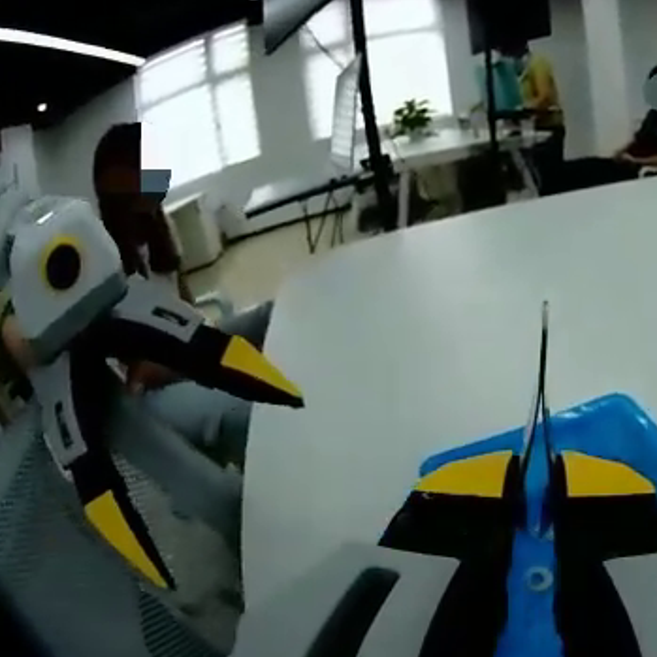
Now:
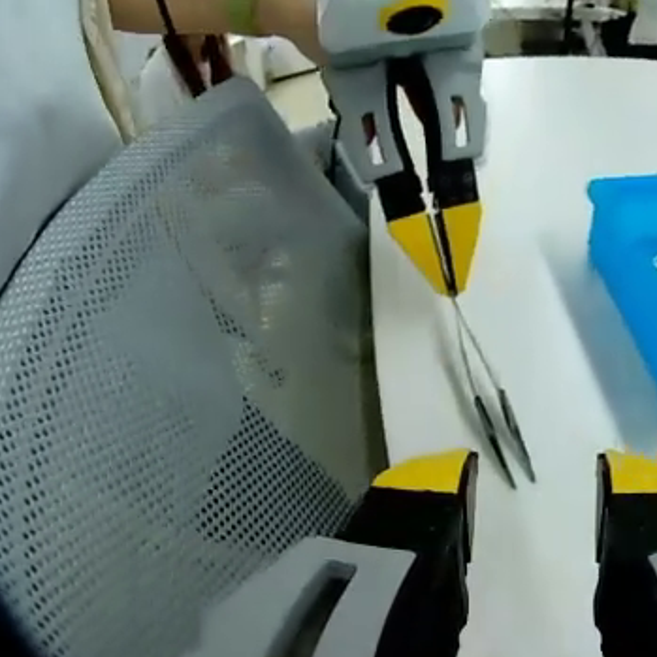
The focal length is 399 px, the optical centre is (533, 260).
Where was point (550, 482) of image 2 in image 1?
out of view
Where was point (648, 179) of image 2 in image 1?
[507, 437]
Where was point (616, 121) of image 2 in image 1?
[517, 297]
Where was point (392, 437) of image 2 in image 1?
out of view
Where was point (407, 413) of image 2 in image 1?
out of view
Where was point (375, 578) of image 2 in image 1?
out of view
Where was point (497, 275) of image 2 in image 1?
hidden
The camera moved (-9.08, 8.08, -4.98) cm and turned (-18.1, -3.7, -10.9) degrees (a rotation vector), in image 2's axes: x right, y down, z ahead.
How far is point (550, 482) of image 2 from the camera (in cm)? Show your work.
Match in image 1: out of view, so can't triangulate
Depth ≈ 16.2 cm
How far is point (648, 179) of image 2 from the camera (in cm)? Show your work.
Match in image 1: (507, 437)
Lens distortion: too large to triangulate
Depth ≈ 26.4 cm
